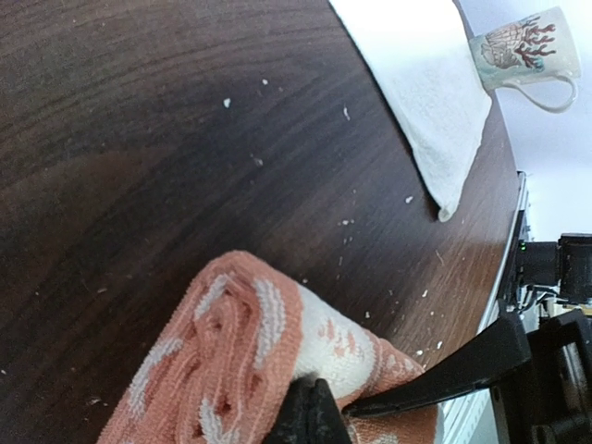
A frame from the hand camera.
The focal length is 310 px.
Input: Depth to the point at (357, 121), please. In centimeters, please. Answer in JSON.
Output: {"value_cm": 15.5}
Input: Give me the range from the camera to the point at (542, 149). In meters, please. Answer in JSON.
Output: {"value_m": 0.429}
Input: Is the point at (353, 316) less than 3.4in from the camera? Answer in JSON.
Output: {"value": false}
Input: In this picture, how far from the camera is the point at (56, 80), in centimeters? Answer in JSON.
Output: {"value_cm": 6.7}
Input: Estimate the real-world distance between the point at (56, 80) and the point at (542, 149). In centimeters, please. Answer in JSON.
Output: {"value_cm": 62.5}
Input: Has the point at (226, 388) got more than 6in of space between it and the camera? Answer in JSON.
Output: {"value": false}
